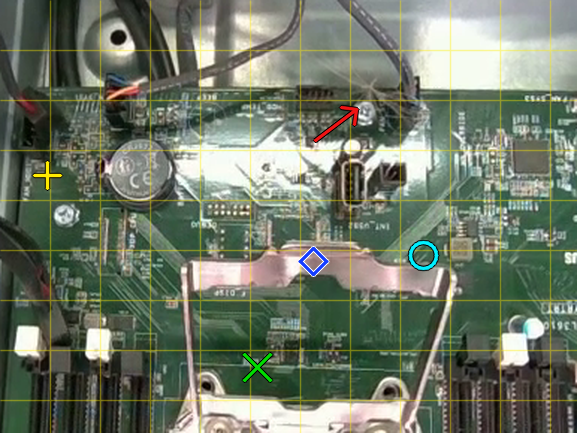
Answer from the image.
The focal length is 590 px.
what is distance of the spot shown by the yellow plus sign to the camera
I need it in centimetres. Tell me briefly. About 18.6 cm from the camera.
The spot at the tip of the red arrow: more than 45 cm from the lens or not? no
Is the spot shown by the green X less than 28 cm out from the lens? yes
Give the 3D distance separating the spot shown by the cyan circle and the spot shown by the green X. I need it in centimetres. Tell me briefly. About 6.2 cm, straight-line.
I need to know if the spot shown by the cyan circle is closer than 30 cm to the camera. yes
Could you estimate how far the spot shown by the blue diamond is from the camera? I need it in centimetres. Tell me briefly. Roughly 13.0 cm.
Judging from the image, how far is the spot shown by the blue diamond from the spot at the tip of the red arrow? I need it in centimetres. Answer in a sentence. It's about 8.2 cm.
